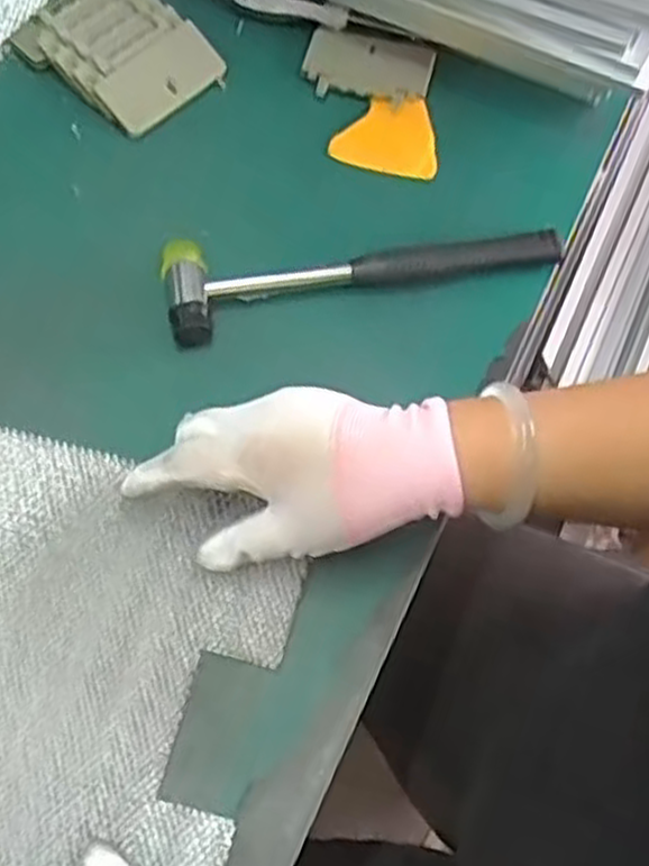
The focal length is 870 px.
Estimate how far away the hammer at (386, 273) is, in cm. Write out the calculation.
Edges: (162, 273), (561, 260)
Real size across the view ≈ 24.7 cm
Apparent size = sqrt((561 - 162)^2 + (273 - 260)^2) = 399 px
Distance = focal length * real size / apparent size = 870 * 24.7 / 399 = 53.9 cm
